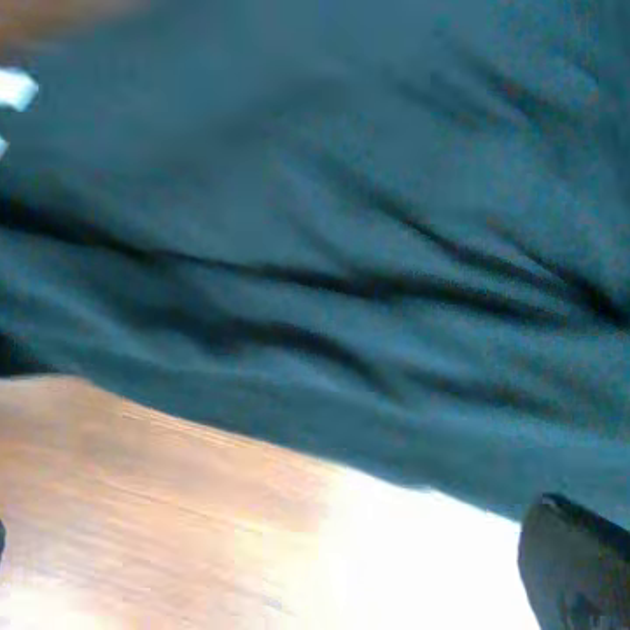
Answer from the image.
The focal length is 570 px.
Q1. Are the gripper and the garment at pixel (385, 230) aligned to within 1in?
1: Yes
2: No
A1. 2

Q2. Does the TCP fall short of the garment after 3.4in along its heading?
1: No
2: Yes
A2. 2

